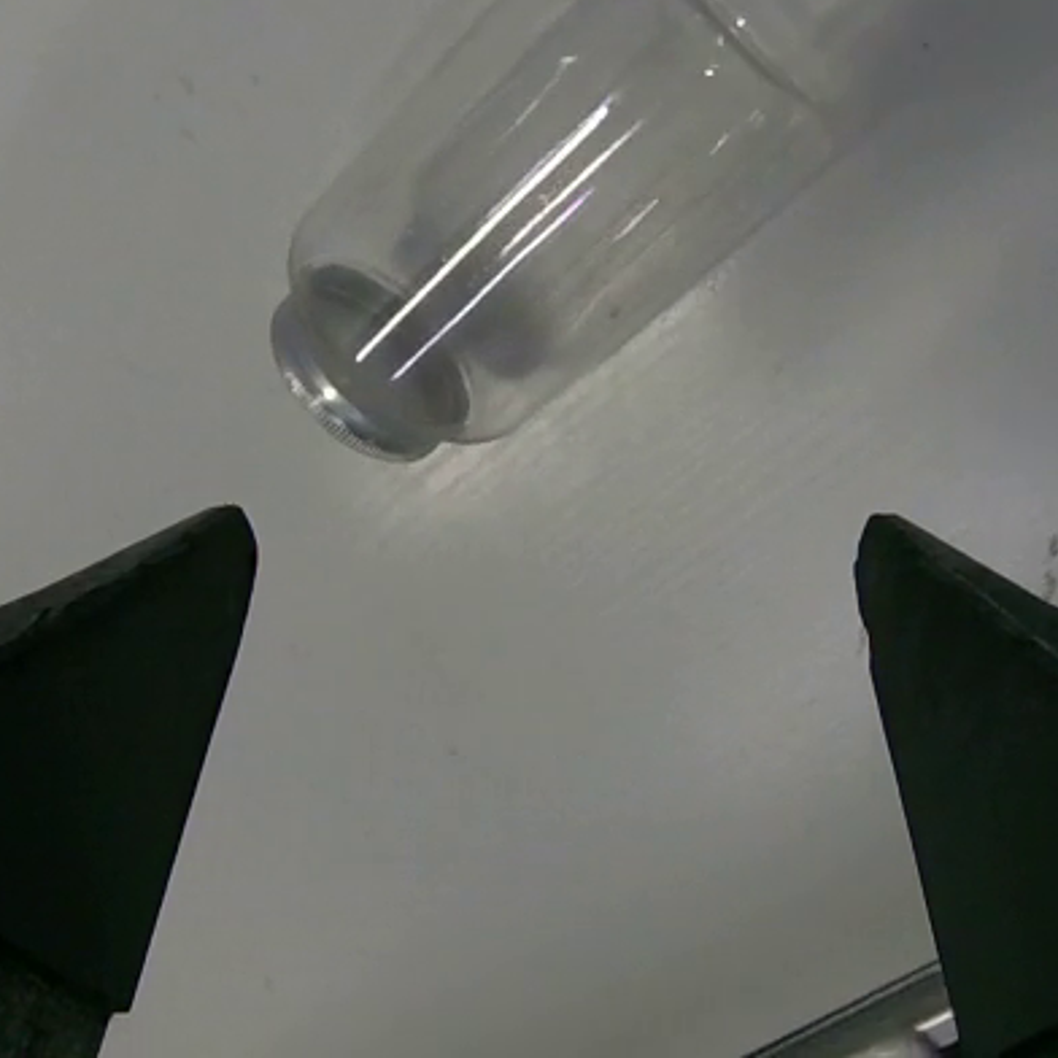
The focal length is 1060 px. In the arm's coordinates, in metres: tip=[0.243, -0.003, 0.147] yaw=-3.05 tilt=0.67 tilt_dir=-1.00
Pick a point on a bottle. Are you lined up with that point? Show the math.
Bottle: pixel (630, 112)
Spot straight below the gripper: (750, 339)
Gap right in the image ~ -0.032 m
Gap up in the image ~ 0.056 m
Image right, in the arm's axes = (cos(yaw), sin(yaw)) = (cos(-3.05), sin(-3.05)) = (-0.996, -0.091)
Image up, in the arm's axes = (-sin(yaw), cos(yaw)) = (0.091, -0.996)
Move = gap right * image right + gap up * image up = -0.032 * (-0.996, -0.091) + 0.056 * (0.091, -0.996) = (0.037, -0.053) m
Goal = tip + move = (0.243, -0.003) + (0.037, -0.053) = (0.280, -0.056) m
Length of the move = sqrt(0.037**2 + (-0.053)**2) = 0.065 m
Lined up (within 0.02 m)? 0.065 >= 0.02, so no
